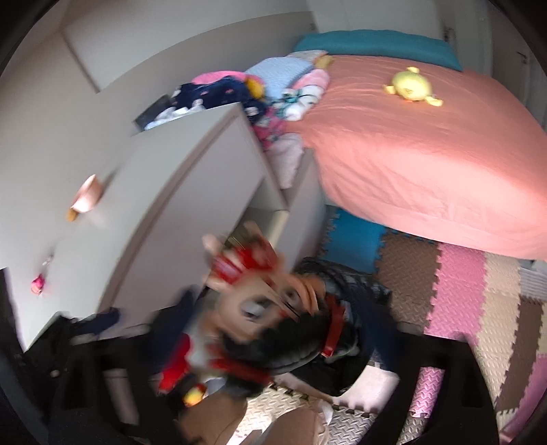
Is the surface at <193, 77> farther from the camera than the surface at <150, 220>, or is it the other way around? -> Of the surface at <193, 77> and the surface at <150, 220>, the one sitting further away is the surface at <193, 77>.
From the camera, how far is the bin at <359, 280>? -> From the viewpoint of this photo, the bin at <359, 280> is 62.3 centimeters away.
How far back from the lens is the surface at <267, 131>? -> The distance between the camera and the surface at <267, 131> comes out to 65.2 centimeters.
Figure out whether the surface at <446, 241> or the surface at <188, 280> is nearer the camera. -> In the comparison between the surface at <188, 280> and the surface at <446, 241>, the closer to the camera is the surface at <188, 280>.
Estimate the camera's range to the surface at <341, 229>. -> From the lens, the surface at <341, 229> is about 99.4 centimeters away.
